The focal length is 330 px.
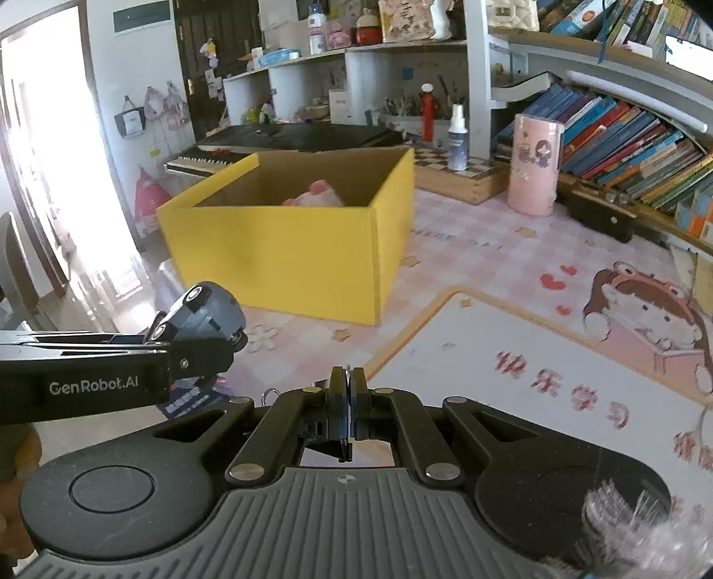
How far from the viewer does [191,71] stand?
5.899 feet

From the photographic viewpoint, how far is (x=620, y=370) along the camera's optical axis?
0.734 ft

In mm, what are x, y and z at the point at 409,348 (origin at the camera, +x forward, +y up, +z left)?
(282, -46, -55)

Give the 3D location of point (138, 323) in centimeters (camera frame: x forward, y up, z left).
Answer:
(159.1, -15.4, 114.8)

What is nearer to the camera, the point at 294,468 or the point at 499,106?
the point at 294,468

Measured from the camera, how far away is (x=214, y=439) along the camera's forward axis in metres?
0.07

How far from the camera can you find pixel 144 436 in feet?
0.20

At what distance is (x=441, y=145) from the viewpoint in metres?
0.79

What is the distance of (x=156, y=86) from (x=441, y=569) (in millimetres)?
2745

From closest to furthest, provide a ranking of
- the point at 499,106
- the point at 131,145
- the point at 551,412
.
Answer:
the point at 551,412
the point at 499,106
the point at 131,145

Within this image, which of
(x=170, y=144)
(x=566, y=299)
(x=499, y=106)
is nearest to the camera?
(x=566, y=299)

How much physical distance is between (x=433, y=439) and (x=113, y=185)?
8.827 ft

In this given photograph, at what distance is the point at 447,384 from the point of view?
24.8 cm

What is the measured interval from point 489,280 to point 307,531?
354 mm

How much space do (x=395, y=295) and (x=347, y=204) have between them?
185 millimetres

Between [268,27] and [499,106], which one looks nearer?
[499,106]

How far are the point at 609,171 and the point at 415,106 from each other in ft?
1.88

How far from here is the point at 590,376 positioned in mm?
227

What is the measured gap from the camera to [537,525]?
0.04 metres

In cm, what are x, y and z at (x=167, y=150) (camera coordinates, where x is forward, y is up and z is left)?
(209.0, 109.8, 134.1)

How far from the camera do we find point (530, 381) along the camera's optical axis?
0.778ft

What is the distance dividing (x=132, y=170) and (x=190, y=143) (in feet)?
1.67
